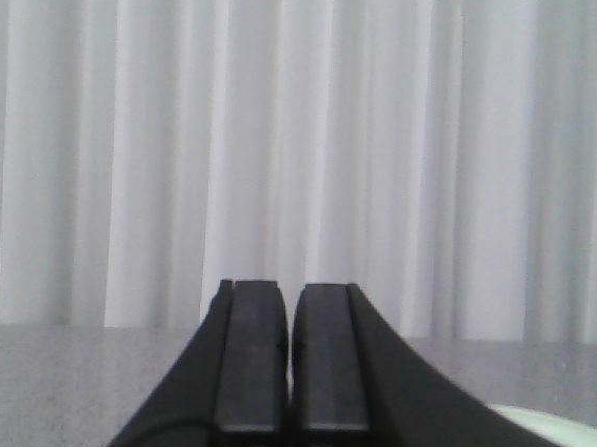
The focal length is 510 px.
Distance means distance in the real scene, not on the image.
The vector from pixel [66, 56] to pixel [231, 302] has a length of 29.2 inches.
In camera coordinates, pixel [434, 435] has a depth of 2.6 inches.
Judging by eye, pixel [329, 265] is 29.5 inches from the camera.
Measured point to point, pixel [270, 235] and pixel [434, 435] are 27.3 inches apart.
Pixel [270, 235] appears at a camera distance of 29.7 inches.
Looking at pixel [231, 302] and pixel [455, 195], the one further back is pixel [455, 195].
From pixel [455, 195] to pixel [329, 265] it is 8.5 inches.
